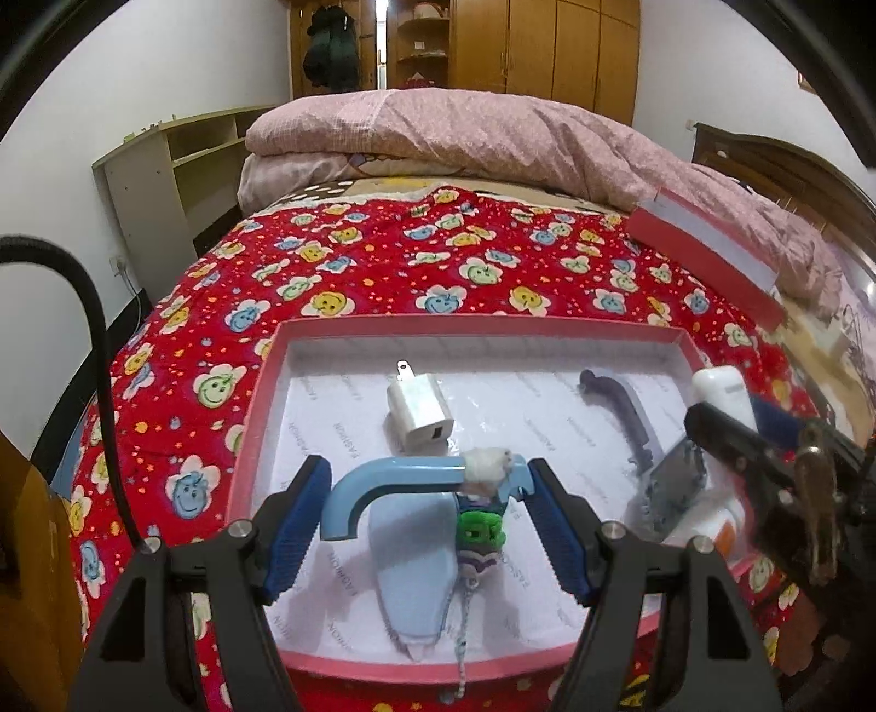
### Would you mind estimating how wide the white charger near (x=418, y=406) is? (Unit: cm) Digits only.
2.7

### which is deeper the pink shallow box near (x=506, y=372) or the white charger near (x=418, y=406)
pink shallow box

